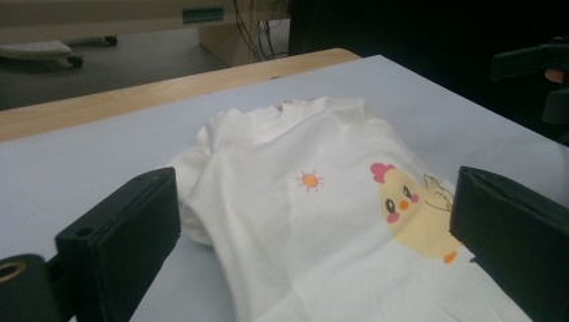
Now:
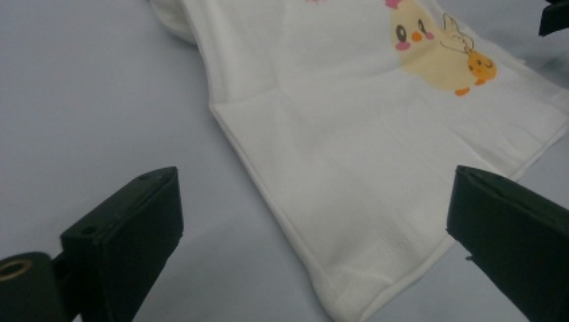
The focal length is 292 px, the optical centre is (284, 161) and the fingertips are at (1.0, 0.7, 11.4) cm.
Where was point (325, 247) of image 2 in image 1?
out of view
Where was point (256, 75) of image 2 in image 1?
[272, 282]
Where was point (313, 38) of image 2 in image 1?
[316, 227]
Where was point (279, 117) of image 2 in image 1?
out of view
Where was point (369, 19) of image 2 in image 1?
[361, 198]
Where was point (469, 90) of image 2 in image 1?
[455, 254]
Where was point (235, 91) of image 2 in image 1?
[256, 307]
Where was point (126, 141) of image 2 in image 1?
out of view
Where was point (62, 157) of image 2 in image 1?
out of view
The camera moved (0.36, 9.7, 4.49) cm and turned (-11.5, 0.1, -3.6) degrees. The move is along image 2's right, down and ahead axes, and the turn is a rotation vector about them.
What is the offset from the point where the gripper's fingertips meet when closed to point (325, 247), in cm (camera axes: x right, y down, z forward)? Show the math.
In image 1: out of view, so can't triangulate
Depth ≈ 12.8 cm
Right of the camera = (x − centre x) × depth / focal length = (325 − 284) × 12.8 / 292 = 1.8 cm
Down from the camera = (y − centre y) × depth / focal length = (247 − 161) × 12.8 / 292 = 3.8 cm
From the fingertips = (right, down, depth) − fingertips = (1.8, 3.8, 12.8) − (1.0, 0.7, 11.4) = (0.8, 3.1, 1.4) cm
Would closing now pinch that exact spot? no
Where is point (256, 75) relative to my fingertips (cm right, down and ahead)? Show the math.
In image 1: (272, 282)
Lens distortion: small
With the camera's turn undone = (272, 282) rotated by (11.5, -0.1, 3.6) degrees = (267, 217)
Disparity in y = 217 − 75 = 142 px
Pixels from centre = 217 − 161 = 56 px
Depth = (focal length × move down − pixels from centre × move ahead) / disparity = (292 × 9.7 − 56 × 4.49) / 142 = (2832.4 − 251.44) / 142 = 2580.96 / 142 = 18.2 cm
Right of the camera = (x − centre x) × depth / focal length = (256 − 284) × 18.2 / 292 = -1.7 cm
Down from the camera = (y − centre y) × depth / focal length = (75 − 161) × 18.2 / 292 = -5.4 cm
From the fingertips = (right, down, depth) − fingertips = (-1.7, -5.4, 18.2) − (1.0, 0.7, 11.4) = (-2.7, -6.1, 6.8) cm
Would closing now pinch that exact spot? no
